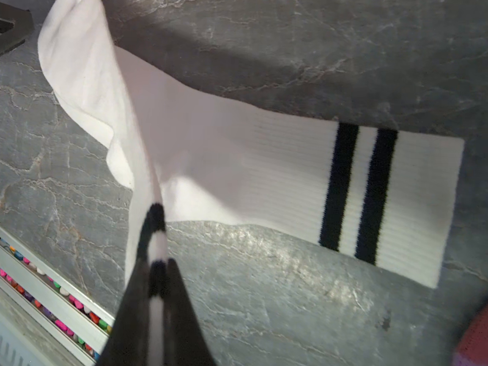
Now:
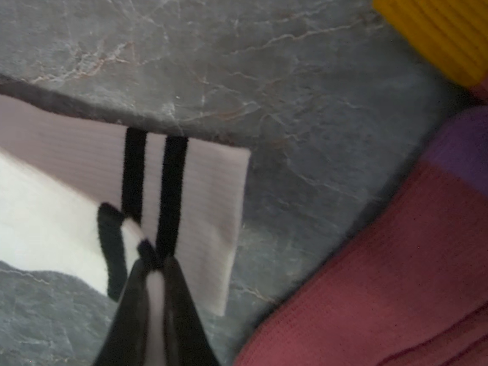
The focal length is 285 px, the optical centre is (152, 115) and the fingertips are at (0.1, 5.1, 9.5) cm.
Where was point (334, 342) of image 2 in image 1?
out of view
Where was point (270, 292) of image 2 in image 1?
out of view
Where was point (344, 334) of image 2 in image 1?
out of view
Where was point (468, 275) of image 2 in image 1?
out of view
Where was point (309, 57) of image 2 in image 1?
out of view
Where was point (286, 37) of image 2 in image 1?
out of view
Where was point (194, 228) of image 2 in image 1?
[403, 208]
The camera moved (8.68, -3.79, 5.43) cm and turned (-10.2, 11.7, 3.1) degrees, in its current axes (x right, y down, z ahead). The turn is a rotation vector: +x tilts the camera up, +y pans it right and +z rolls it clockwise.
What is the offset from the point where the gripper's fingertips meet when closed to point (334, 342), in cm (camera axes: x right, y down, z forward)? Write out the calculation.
Match in image 1: out of view, so can't triangulate
Estimated depth ≈ 11.7 cm
Right of the camera ≈ 7.5 cm
Down from the camera ≈ 8.7 cm
From the fingertips = (right, down, depth) - fingertips = (7.5, 8.7, 11.7) - (0.1, 5.1, 9.5) = (7.4, 3.6, 2.2) cm
Is that point where the fingertips would close? no
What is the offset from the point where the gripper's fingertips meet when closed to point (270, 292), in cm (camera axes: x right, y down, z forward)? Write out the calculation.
Match in image 1: out of view, so can't triangulate
Estimated depth ≈ 12.8 cm
Right of the camera ≈ 5.3 cm
Down from the camera ≈ 7.4 cm
From the fingertips = (right, down, depth) - fingertips = (5.3, 7.4, 12.8) - (0.1, 5.1, 9.5) = (5.2, 2.3, 3.3) cm
Is that point where the fingertips would close? no
